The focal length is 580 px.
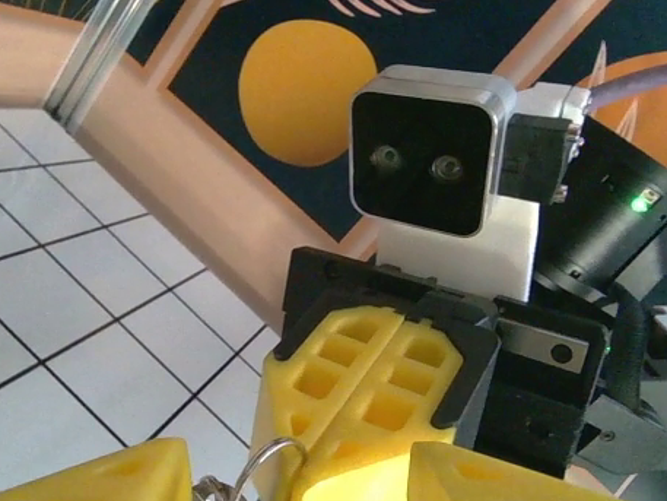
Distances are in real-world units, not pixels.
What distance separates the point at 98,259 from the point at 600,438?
47.2 cm

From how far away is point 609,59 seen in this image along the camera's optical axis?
634mm

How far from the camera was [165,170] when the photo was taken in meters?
0.781

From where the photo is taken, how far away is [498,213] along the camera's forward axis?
178 millimetres

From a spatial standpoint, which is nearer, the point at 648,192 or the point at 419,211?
the point at 419,211

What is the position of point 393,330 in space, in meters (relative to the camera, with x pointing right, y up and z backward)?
(0.016, -0.022, -0.159)

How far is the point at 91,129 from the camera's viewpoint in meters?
0.795

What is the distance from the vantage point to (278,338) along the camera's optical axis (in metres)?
0.694

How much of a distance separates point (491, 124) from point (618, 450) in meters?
0.185

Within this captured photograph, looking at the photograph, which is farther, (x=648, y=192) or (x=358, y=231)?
(x=358, y=231)

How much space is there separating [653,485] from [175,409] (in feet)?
1.921

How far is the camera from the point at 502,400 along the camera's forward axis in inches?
7.10

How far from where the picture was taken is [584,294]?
0.794 ft

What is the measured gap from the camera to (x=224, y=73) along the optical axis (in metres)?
0.734

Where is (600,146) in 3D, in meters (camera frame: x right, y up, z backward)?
(0.104, 0.041, -0.234)

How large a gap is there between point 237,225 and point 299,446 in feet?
2.191

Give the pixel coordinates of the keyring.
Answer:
(269,488)

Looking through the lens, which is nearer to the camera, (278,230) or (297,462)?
(297,462)
